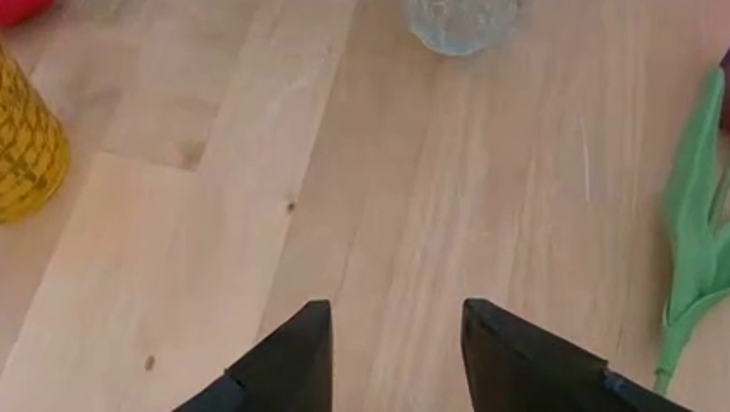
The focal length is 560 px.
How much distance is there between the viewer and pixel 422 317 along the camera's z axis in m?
0.222

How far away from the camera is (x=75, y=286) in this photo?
0.222m

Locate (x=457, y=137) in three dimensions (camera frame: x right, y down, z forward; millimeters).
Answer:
(41, -30, 254)

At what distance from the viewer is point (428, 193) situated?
0.243 meters

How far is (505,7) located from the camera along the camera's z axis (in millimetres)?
259

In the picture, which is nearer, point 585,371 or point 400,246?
point 585,371

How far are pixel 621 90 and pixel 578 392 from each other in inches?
9.13

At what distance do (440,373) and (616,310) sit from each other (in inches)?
2.99

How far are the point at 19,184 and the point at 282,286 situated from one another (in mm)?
113

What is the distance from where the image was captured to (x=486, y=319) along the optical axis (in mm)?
93

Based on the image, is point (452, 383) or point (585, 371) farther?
point (452, 383)

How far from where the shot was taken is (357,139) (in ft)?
0.828

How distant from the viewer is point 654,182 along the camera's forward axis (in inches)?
9.77

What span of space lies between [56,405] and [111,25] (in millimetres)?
178

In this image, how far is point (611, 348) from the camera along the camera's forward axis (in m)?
0.219

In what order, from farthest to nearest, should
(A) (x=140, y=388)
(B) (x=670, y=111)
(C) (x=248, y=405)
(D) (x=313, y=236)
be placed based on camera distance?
(B) (x=670, y=111), (D) (x=313, y=236), (A) (x=140, y=388), (C) (x=248, y=405)

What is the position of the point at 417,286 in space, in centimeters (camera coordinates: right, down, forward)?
(2.1, 3.3, 22.7)

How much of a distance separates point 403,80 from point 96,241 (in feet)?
0.505

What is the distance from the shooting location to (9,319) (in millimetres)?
216

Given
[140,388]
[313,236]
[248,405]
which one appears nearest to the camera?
[248,405]

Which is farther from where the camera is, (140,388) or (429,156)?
(429,156)

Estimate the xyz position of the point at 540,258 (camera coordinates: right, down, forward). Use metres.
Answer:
(0.072, 0.022, 0.233)

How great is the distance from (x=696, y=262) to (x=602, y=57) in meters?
0.108
